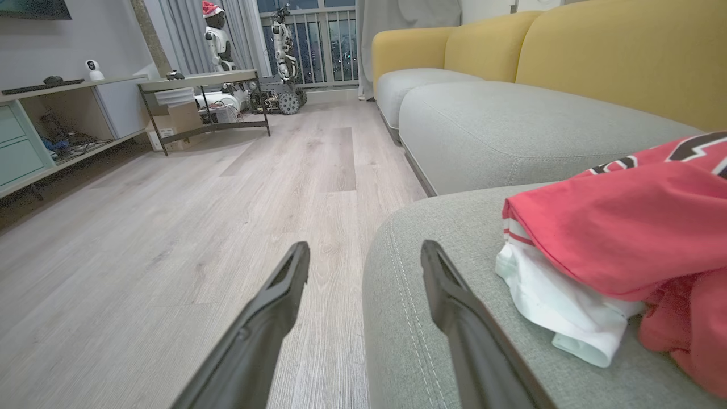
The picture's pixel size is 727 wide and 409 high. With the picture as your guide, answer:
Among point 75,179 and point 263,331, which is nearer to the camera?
point 263,331

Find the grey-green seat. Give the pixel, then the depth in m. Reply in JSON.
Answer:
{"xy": [400, 295], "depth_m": 0.265}

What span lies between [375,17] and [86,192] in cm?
290.9

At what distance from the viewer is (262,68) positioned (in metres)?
3.21

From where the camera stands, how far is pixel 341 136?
2.03 meters

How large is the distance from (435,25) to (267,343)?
3414 mm

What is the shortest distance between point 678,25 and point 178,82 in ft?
7.12

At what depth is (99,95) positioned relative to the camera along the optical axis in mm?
1586

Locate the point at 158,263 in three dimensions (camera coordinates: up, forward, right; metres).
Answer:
(-0.184, 0.885, -0.644)

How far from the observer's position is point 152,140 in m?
1.95

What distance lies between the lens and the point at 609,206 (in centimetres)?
16.1

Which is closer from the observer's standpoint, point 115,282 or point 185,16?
point 115,282

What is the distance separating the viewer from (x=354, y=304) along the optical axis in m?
0.68

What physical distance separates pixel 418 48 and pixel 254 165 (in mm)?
1747

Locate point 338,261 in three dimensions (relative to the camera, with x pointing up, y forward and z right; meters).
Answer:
(-0.163, 0.829, -0.072)

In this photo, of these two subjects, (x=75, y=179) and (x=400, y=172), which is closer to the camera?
(x=400, y=172)

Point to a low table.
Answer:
(203,82)

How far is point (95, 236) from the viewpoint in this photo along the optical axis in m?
1.06

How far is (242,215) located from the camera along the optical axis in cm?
111.3
